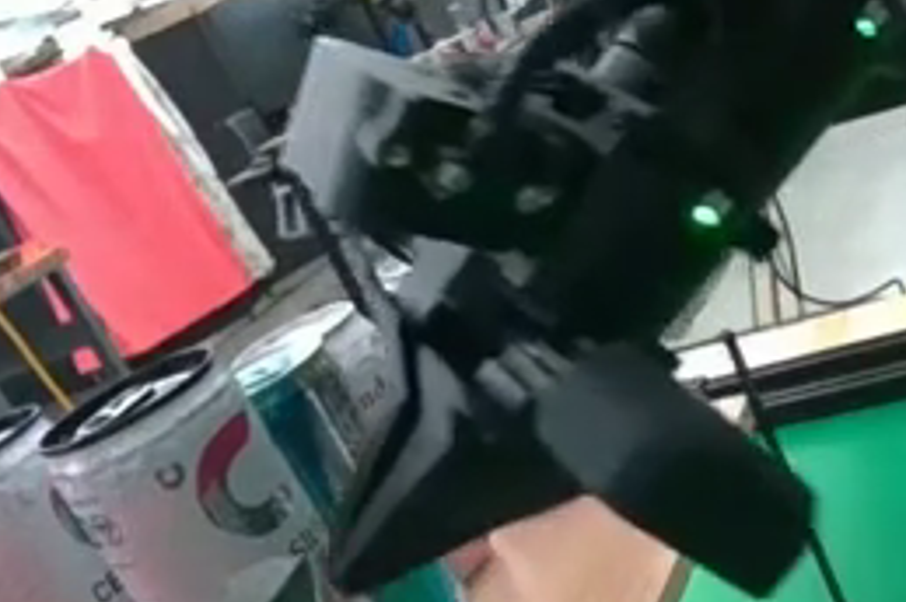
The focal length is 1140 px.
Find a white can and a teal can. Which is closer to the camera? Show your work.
White can: pixel (169, 470), depth ≈ 30.3 cm
Teal can: pixel (316, 372), depth ≈ 37.1 cm
Comparison: 30.3 < 37.1
Answer: white can
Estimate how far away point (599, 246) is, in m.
0.267
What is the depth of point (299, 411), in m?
0.359
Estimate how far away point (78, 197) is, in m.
4.977
